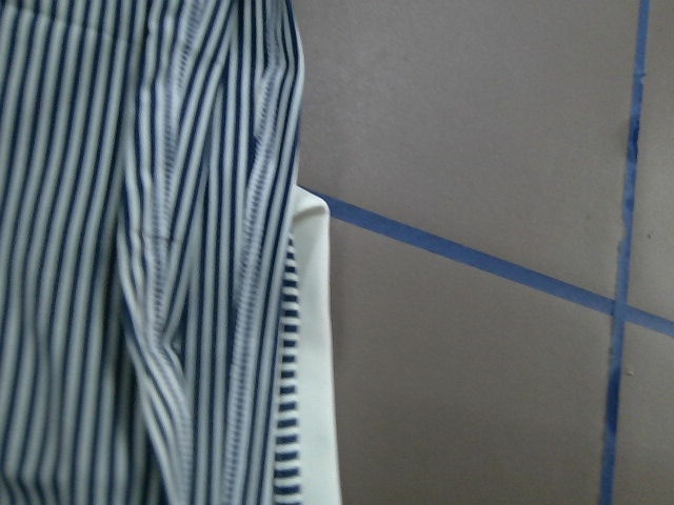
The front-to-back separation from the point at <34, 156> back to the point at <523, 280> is 9.5 centimeters.
